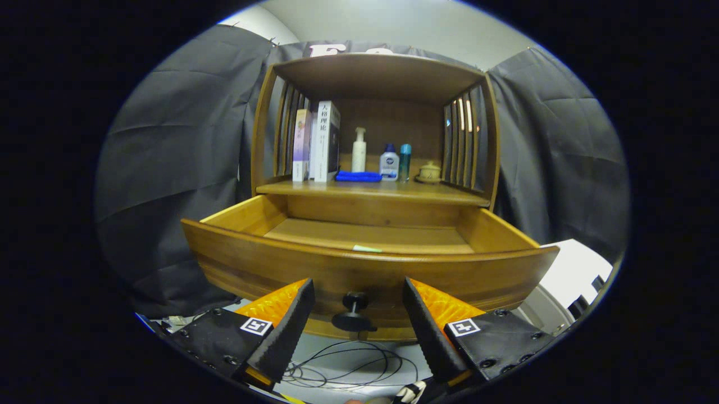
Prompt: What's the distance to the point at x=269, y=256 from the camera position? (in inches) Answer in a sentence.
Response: The distance between the lens and the point at x=269, y=256 is 6.3 in.

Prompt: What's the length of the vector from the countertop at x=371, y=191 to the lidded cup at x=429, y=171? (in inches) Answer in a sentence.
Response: Measured in 3D, the distance from the countertop at x=371, y=191 to the lidded cup at x=429, y=171 is 11.5 in.

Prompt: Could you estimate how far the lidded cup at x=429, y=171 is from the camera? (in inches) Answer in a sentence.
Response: The distance between the lens and the lidded cup at x=429, y=171 is 22.8 in.

